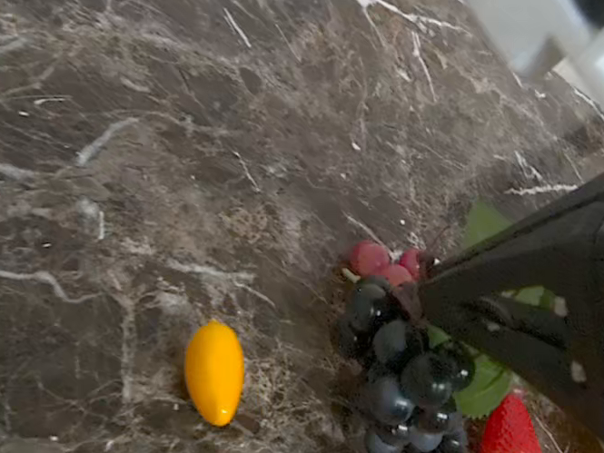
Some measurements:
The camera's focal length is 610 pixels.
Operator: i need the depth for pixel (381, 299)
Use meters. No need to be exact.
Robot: 0.25 m
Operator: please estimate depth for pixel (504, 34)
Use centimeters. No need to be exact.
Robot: 14 cm
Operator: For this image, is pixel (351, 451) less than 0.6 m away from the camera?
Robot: Yes
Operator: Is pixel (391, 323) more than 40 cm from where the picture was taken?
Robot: No
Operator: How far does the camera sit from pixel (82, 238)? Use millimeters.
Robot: 254 mm
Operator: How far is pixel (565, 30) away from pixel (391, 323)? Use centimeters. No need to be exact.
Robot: 14 cm
